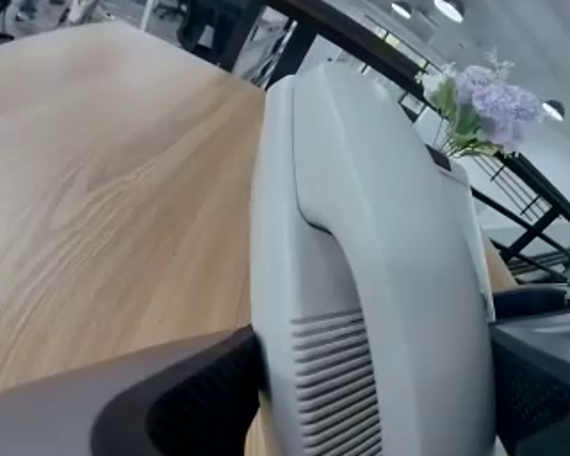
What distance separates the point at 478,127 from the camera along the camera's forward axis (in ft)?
0.895

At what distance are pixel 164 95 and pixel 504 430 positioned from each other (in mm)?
560

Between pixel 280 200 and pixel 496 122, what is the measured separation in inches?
13.18

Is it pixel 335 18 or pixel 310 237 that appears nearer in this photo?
pixel 310 237

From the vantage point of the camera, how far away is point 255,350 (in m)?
0.108

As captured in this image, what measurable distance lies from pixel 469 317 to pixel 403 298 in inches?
1.03

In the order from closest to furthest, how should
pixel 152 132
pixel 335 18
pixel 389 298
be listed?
pixel 389 298 → pixel 152 132 → pixel 335 18

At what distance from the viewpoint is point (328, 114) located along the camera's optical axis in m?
0.089

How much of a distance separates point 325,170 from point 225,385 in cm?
8.3

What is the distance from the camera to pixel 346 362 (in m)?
0.091

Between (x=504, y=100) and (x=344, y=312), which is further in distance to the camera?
(x=504, y=100)

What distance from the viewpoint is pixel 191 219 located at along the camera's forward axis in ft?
0.966

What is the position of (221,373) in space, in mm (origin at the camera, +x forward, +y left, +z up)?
(91, 23, -50)

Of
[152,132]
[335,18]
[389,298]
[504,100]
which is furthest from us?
[335,18]

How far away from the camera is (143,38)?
1.888 ft

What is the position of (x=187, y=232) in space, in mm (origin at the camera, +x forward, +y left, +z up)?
(282, 99, -5)

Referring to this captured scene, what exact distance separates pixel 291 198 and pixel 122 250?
0.676 feet

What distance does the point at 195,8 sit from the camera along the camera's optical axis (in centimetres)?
159.1

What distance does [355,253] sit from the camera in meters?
0.080

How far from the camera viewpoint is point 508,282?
1.649 ft

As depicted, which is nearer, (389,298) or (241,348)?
(389,298)

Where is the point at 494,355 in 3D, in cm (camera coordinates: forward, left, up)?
(7.6, -7.4, -5.1)

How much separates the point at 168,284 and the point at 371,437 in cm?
20.2
